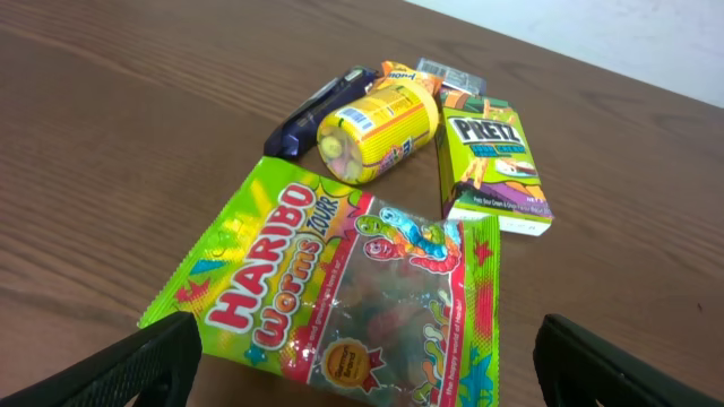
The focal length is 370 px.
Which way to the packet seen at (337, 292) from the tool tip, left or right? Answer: Left
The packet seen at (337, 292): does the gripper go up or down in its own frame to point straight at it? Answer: Down
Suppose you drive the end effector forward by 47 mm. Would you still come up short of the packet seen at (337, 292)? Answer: Yes
